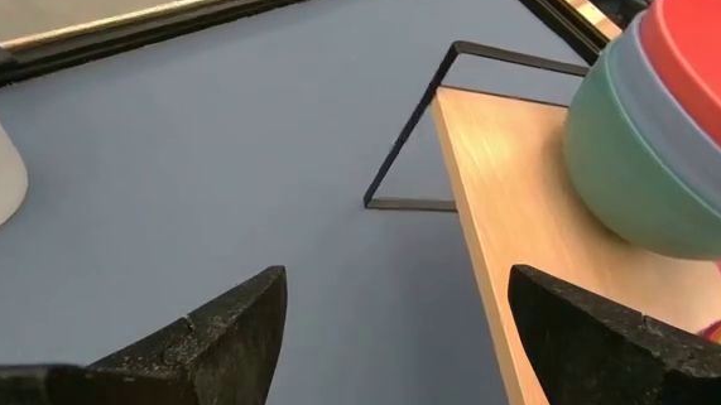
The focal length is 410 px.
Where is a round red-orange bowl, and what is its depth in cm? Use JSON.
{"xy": [702, 22], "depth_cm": 22.8}
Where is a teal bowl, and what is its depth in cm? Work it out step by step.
Location: (643, 203)
Edge pixels: (575, 96), (704, 259)
Size in pixels = √((704 − 575)² + (259 − 96)²) = 208 px
True size ≈ 11.2 cm
Distance = focal length × true size ÷ size in pixels = 410 × 11.2 ÷ 208 = 22.1 cm
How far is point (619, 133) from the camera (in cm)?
20.5
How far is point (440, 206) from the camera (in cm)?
41.6
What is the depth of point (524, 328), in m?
0.098
